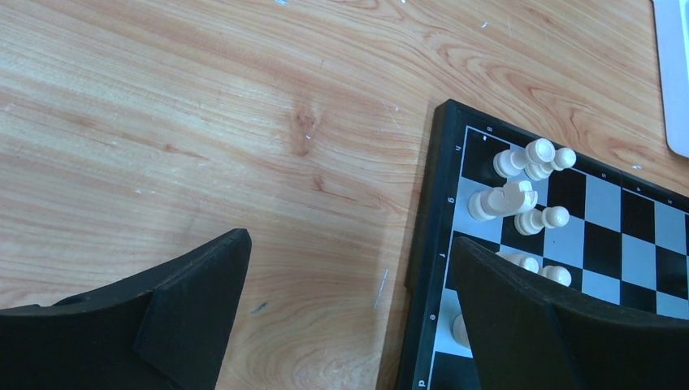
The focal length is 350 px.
**Question:** Work out how far pixel column 110, row 182 is from the camera's viewpoint.
A. 15.9 cm
B. 31.6 cm
**Answer:** A. 15.9 cm

**Question:** Tell me the distance from the viewpoint to pixel column 131, row 293.
A. 16.6 cm
B. 7.9 cm
C. 3.8 cm
D. 34.6 cm
**Answer:** B. 7.9 cm

**Question:** I want to know how far pixel column 39, row 209 is from the camera.
A. 14.9 cm
B. 25.1 cm
C. 42.5 cm
**Answer:** A. 14.9 cm

**Question:** How far is pixel column 172, row 166 away from pixel column 131, row 293?
A. 10.3 cm
B. 43.1 cm
C. 21.1 cm
D. 88.0 cm
**Answer:** A. 10.3 cm

**Question:** I'd like to know the distance between pixel column 93, row 123 and pixel column 39, row 209.
A. 4.4 cm
B. 2.2 cm
C. 0.5 cm
D. 1.1 cm
**Answer:** A. 4.4 cm

